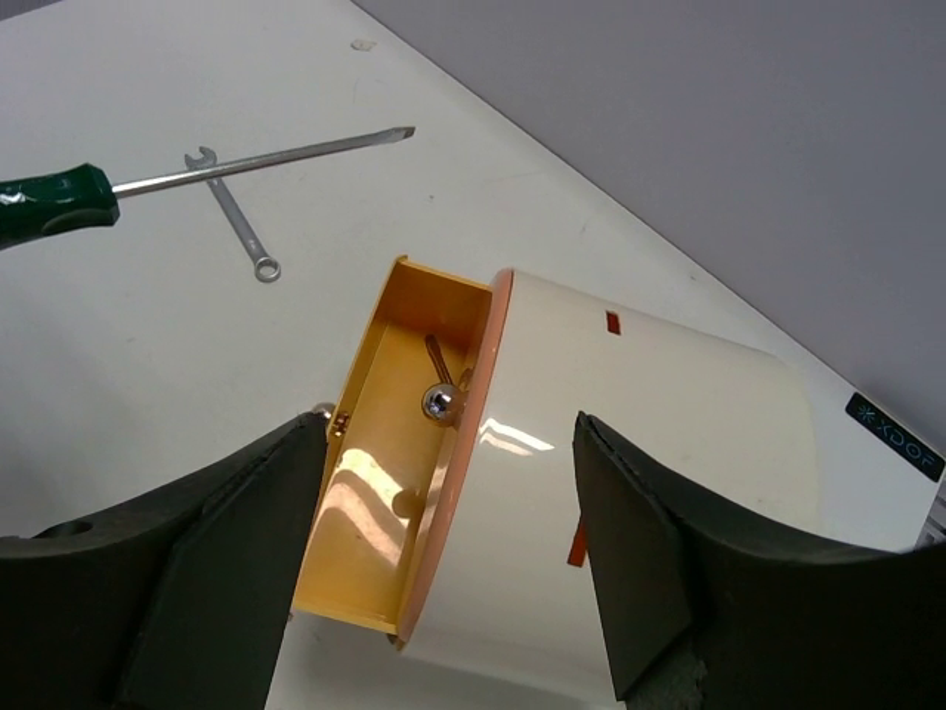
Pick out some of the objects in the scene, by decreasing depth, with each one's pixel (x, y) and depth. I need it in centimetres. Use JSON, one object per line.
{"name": "silver wrench", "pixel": [266, 269], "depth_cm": 56.1}
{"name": "green handled screwdriver", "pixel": [80, 197], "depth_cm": 21.8}

